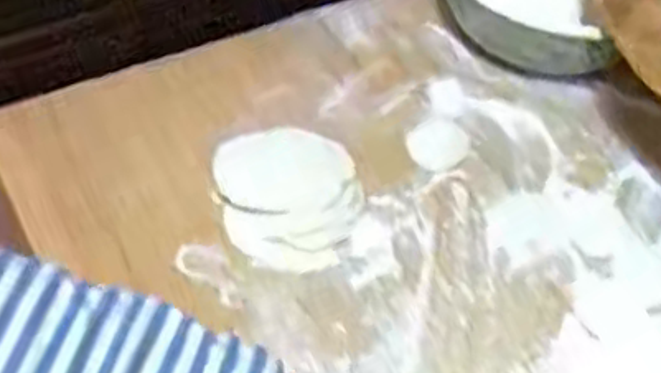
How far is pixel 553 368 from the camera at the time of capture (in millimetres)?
470

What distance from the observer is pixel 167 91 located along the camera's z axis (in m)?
0.569

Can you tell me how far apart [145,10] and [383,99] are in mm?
624

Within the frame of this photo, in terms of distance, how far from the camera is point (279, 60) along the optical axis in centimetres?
59.1

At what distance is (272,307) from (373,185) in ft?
0.328

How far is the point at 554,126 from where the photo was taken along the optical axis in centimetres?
57.7

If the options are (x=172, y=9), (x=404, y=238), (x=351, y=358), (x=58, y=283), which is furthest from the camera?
(x=172, y=9)

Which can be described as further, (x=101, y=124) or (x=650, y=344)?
(x=101, y=124)

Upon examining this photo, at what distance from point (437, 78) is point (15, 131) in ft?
0.861

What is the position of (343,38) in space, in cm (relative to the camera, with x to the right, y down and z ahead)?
(0.9, -9.8, 62.2)

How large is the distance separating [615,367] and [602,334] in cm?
1.9

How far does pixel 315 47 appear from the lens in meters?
0.609

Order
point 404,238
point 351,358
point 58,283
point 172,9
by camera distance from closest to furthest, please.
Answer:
point 58,283, point 351,358, point 404,238, point 172,9

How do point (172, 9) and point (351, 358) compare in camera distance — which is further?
point (172, 9)

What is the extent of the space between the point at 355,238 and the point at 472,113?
0.424 feet

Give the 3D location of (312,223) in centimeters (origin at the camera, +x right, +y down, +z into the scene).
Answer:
(-1.0, 2.0, 50.4)

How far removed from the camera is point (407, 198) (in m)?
0.533

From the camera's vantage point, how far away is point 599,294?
0.503 metres

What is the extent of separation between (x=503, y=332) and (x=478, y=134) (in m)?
0.139

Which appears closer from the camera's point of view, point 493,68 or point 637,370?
point 637,370

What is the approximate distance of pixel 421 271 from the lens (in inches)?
19.66

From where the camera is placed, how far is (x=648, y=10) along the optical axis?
0.521 metres

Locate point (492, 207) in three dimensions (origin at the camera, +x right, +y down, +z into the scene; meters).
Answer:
(0.091, 0.012, 0.539)
